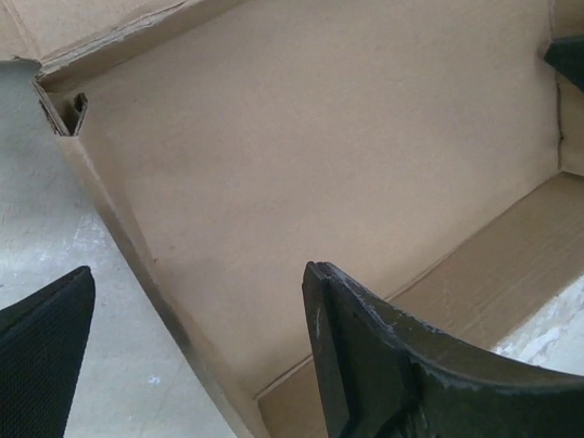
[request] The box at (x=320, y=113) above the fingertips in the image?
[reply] Yes.
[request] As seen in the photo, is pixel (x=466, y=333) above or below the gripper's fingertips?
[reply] In the photo, pixel (x=466, y=333) is below the gripper's fingertips.
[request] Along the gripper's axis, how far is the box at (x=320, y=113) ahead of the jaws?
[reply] For the fingertips to be even with the box at (x=320, y=113), the arm must advance 0.084 m.
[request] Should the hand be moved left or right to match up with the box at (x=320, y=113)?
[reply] To line up with the box at (x=320, y=113), the gripper must shift right.
